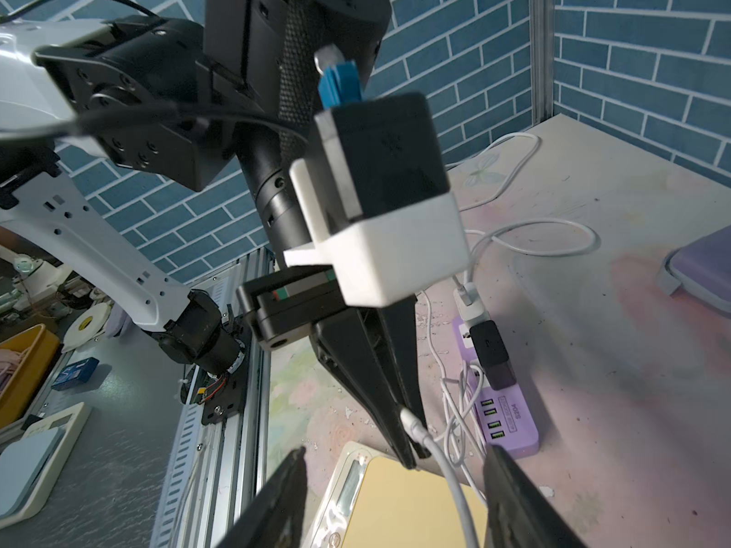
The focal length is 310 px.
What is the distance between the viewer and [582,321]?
35.7 cm

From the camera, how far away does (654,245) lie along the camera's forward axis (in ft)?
1.254

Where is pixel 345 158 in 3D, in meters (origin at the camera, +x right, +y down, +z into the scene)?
(-0.004, -0.024, 0.072)

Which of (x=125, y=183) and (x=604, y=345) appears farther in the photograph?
(x=125, y=183)

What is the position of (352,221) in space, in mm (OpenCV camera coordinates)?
(-3, -11, 73)

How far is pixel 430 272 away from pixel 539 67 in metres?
0.770

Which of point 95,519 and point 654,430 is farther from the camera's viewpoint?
point 95,519

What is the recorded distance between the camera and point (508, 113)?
2.295 feet

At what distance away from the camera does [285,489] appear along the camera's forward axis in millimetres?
77

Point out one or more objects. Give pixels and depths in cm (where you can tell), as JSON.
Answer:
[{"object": "purple power strip", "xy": [509, 417], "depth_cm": 29.5}, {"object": "white cable", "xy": [447, 474]}]

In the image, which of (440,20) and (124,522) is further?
(440,20)

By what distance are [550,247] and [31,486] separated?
910 mm

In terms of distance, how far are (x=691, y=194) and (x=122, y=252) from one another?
0.754 meters

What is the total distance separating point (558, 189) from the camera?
521 mm

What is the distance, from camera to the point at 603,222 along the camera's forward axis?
437 mm

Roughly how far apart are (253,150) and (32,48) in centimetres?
12.2

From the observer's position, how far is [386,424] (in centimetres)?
14.4

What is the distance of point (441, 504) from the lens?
270mm
